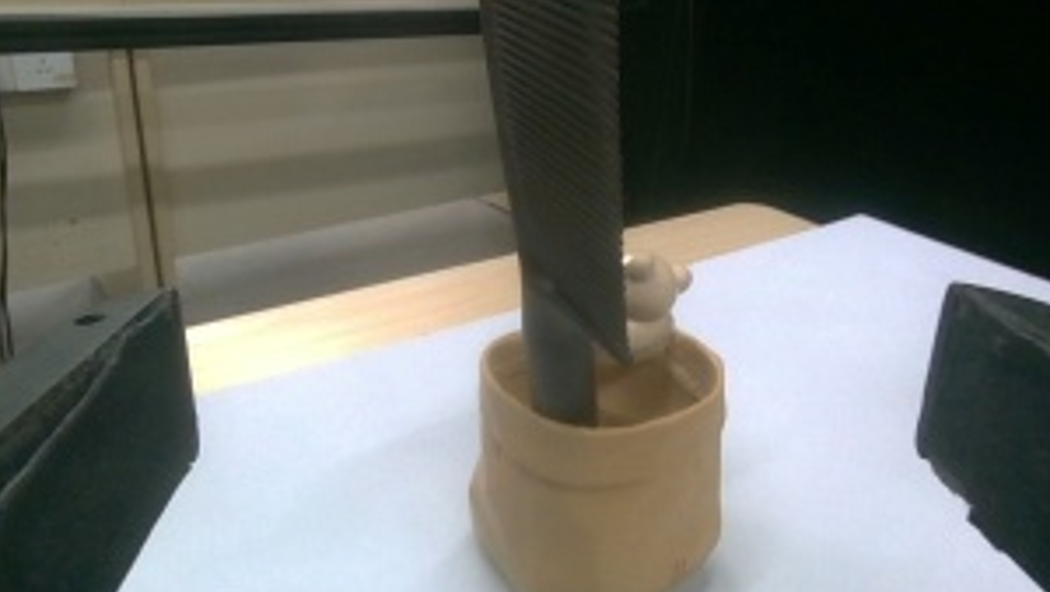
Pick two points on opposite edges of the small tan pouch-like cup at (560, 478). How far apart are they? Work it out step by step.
Actual span ≈ 7.6 cm
Endpoints: (474, 478), (719, 478)
Span in pixels = 719 - 474 = 245 px
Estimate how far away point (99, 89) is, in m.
1.237
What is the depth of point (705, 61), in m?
1.436
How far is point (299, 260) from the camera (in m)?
1.802
